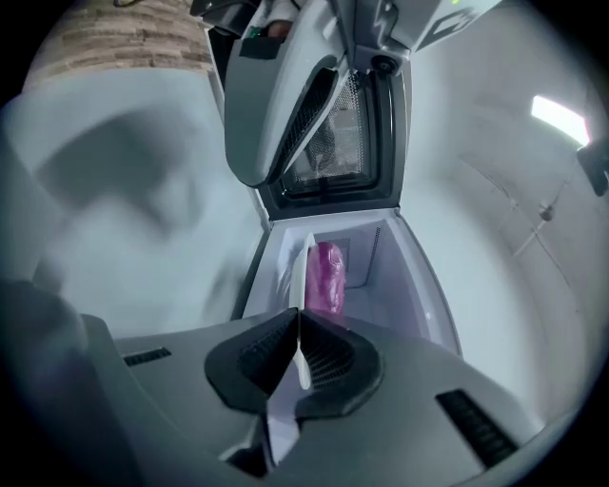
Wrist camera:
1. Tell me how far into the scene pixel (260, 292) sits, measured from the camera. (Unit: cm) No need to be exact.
18 centimeters.
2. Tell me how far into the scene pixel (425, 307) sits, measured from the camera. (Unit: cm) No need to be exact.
12 centimeters.
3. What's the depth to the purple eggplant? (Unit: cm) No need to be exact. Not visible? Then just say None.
14 centimeters.
